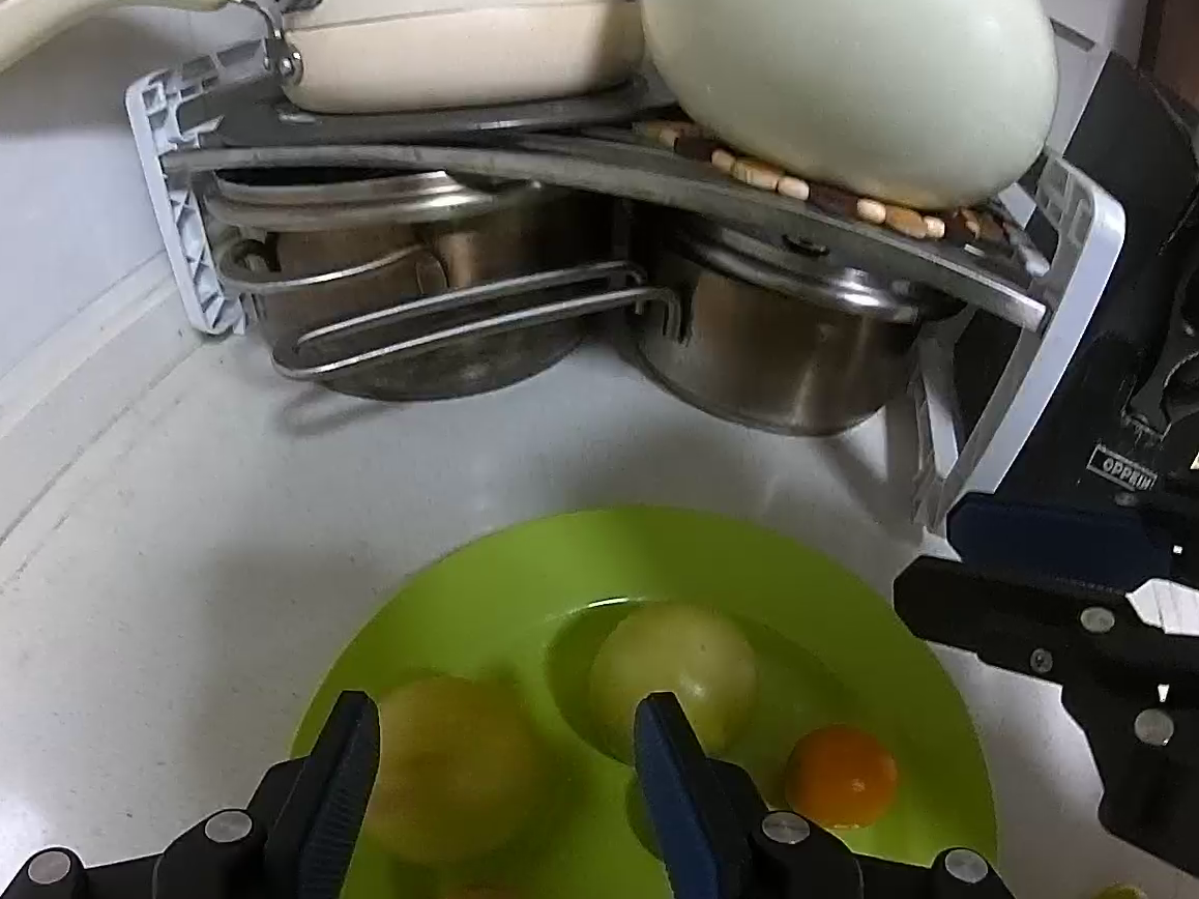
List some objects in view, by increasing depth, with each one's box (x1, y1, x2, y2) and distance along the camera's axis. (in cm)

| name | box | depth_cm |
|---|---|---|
| yellow-green round fruit | [363, 676, 542, 866] | 14.9 |
| orange fruit | [784, 725, 899, 830] | 15.0 |
| yellow-green round fruit | [589, 604, 758, 761] | 16.0 |
| wooden bead trivet | [634, 119, 1014, 250] | 18.4 |
| white ceramic pot | [286, 0, 644, 113] | 18.5 |
| stainless steel pot | [203, 171, 679, 401] | 23.3 |
| stainless steel pot | [634, 222, 960, 435] | 24.1 |

